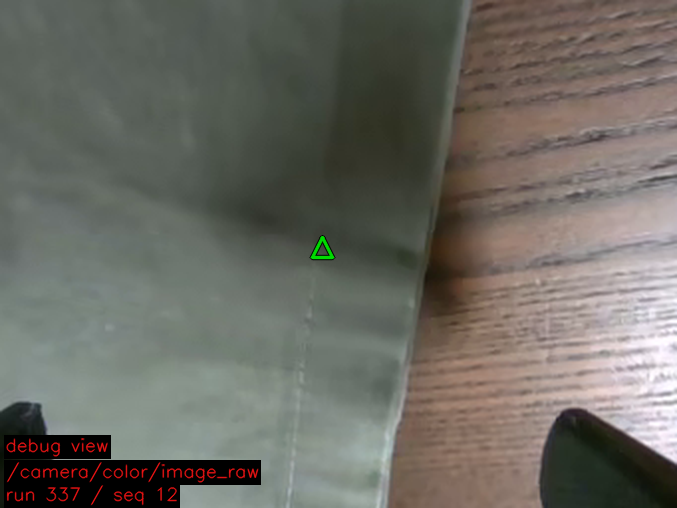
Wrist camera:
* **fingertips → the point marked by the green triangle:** 3.6 cm.
